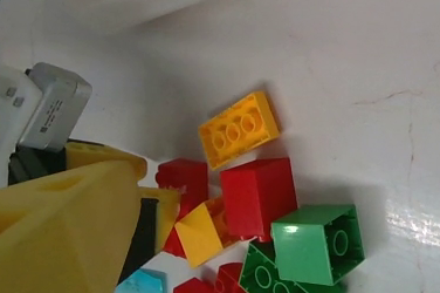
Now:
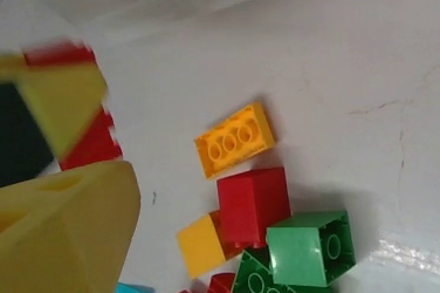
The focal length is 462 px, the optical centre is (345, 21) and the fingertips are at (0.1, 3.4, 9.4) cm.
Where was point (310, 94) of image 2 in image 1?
[314, 82]
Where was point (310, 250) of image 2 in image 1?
[316, 247]
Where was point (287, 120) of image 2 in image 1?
[291, 109]
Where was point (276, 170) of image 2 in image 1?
[281, 161]
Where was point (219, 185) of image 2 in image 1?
[222, 177]
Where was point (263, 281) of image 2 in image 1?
[270, 275]
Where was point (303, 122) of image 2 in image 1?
[308, 112]
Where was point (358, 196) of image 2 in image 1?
[365, 190]
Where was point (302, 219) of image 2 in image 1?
[308, 214]
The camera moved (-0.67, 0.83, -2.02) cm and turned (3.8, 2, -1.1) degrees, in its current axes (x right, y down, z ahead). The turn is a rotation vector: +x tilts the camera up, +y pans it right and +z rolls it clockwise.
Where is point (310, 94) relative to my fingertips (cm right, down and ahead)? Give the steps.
Same point in image 1: (314, 82)
Lens distortion: small
Corrected for the turn = (314, 82) rotated by (-3.8, -2, 1.1) degrees = (296, 113)
Shift in y = 113 - 94 = 19 px
Pixels from centre = 113 - 21 = 92 px
Depth = (focal length × move down - pixels from centre × move ahead) / shift = (462 × 0.83 - 92 × (-2.02)) / 19 = (383.46 - (-185.84)) / 19 = 569.3 / 19 = 30.0 cm
Right of the camera = (x - centre x) × depth / focal length = (310 - 345) × 30.0 / 462 = -2.3 cm
Down from the camera = (y - centre y) × depth / focal length = (94 - 21) × 30.0 / 462 = 4.7 cm
Offset = (right, down, depth) - fingertips = (-2.3, 4.7, 30.0) - (0.1, 3.4, 9.4) = (-2.4, 1.3, 20.6) cm
Between the fingers? no
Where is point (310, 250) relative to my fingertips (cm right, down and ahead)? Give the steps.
Same point in image 1: (316, 247)
Lens distortion: small
Corrected for the turn = (316, 247) rotated by (-3.8, -2, 1.1) degrees = (294, 286)
Shift in y = 286 - 250 = 36 px
Pixels from centre = 286 - 21 = 265 px
Depth = (focal length × move down - pixels from centre × move ahead) / shift = (462 × 0.83 - 265 × (-2.02)) / 36 = (383.46 - (-535.3)) / 36 = 918.76 / 36 = 25.5 cm
Right of the camera ≈ -1.9 cm
Down from the camera ≈ 12.8 cm
Offset = (right, down, depth) - fingertips = (-1.9, 12.8, 25.5) - (0.1, 3.4, 9.4) = (-2.0, 9.4, 16.1) cm
Between the fingers? no
